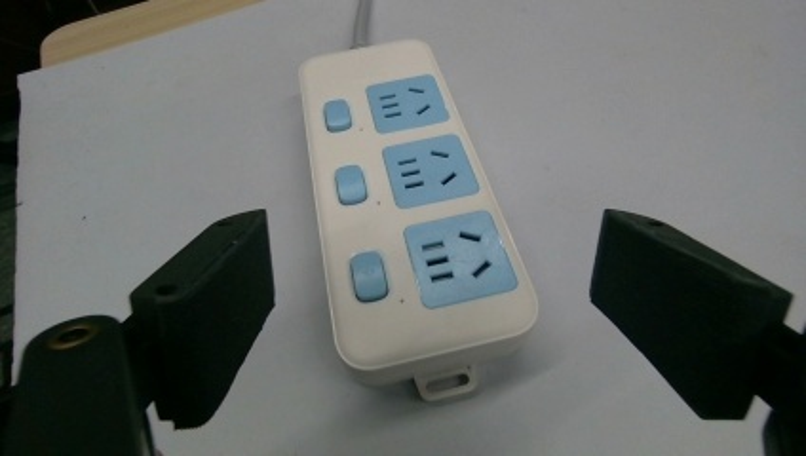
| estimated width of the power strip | 0.07 metres |
